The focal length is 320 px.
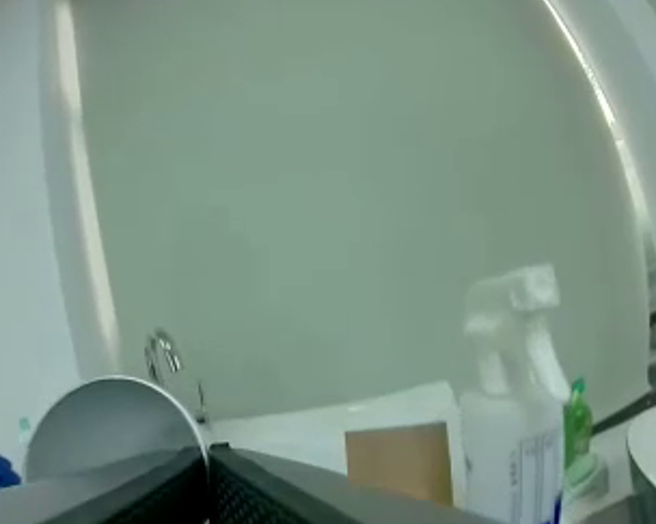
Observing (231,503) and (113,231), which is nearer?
(231,503)

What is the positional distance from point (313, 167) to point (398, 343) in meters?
0.461

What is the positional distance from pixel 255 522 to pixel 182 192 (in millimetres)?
844

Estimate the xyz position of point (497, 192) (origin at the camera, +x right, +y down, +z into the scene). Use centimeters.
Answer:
(41.5, -16.6, 80.9)

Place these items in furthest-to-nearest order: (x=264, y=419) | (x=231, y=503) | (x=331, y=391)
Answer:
1. (x=331, y=391)
2. (x=264, y=419)
3. (x=231, y=503)

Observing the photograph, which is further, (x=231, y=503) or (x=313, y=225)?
(x=313, y=225)

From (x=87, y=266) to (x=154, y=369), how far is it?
1.449ft

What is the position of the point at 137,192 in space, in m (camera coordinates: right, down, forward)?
(-0.517, -0.206, 0.790)

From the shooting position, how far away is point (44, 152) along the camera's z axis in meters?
0.639

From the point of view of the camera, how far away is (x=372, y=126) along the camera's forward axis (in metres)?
0.811

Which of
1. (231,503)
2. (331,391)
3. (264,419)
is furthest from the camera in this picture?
(331,391)

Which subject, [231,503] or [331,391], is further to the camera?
[331,391]

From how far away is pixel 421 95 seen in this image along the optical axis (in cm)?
82.0

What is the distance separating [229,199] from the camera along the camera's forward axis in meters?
0.790

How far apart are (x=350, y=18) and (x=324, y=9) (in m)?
0.078

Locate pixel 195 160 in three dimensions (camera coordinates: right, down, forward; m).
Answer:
(-0.337, -0.278, 0.798)

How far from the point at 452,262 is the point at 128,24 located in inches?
48.31

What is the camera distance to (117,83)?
2.687 feet

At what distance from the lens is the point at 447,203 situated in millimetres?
802

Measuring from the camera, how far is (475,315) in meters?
0.201

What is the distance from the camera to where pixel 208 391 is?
0.748 meters

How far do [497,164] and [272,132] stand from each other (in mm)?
559

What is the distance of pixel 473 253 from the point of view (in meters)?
0.796
